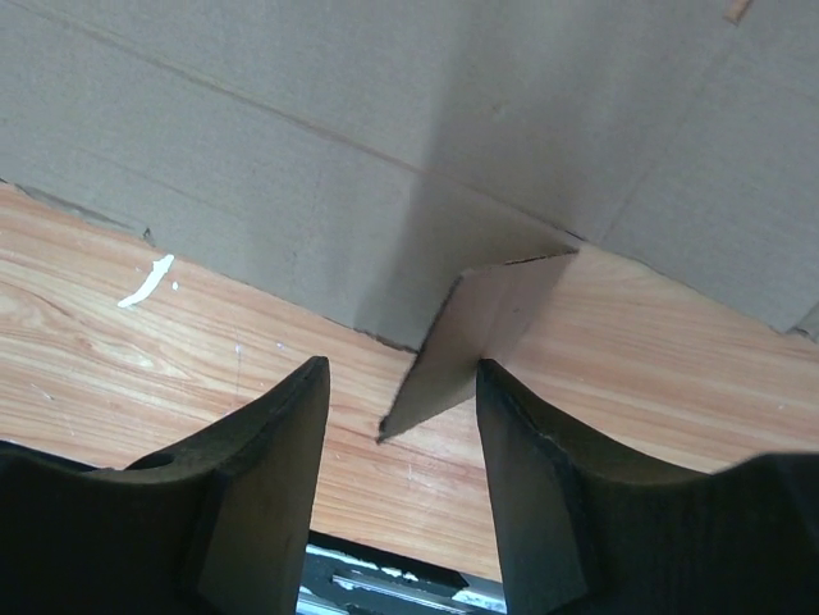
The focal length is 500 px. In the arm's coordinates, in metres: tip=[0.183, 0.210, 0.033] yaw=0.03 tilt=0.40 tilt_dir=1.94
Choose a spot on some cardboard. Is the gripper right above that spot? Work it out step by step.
Cardboard: at (490, 306)
Spot straight below the gripper: (395, 332)
Error right in the image ≈ 0.030 m
Error up in the image ≈ 0.024 m
Image right, in the arm's axes = (cos(yaw), sin(yaw)) = (cos(0.03), sin(0.03)) = (1.000, 0.030)
Image up, in the arm's axes = (-sin(yaw), cos(yaw)) = (-0.030, 1.000)
Move = error right × image right + error up × image up = 0.030 × (1.000, 0.030) + 0.024 × (-0.030, 1.000) = (0.029, 0.025) m
Goal = tip + move = (0.183, 0.210) + (0.029, 0.025) = (0.212, 0.235) m
Distance to move = √(0.029² + 0.025²) = 0.038 m
Lined up (within 0.02 m)? 0.038 ≥ 0.02, so no
